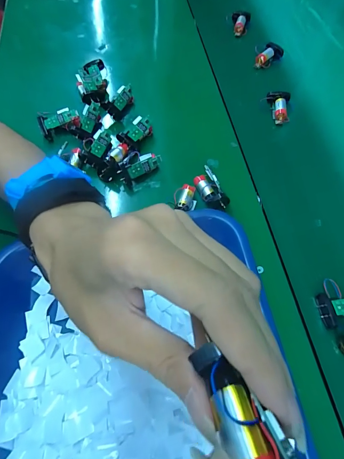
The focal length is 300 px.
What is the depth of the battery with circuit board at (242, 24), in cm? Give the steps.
Edge pixels: (239, 12), (239, 37)
Real size ≈ 4.6 cm
Size in pixels = 37 - 12 = 25 px
Depth = focal length * real size / size in pixels = 300 * 4.6 / 25 = 55.2 cm
